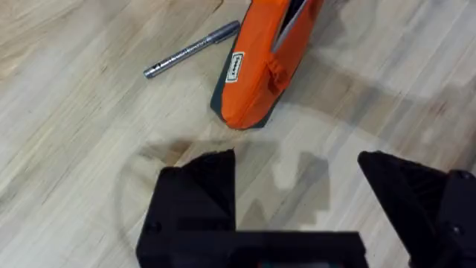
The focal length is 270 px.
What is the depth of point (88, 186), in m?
0.327
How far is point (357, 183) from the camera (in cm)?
36.1
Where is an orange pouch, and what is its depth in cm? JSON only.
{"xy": [265, 67], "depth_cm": 27.0}
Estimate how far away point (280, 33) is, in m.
0.273
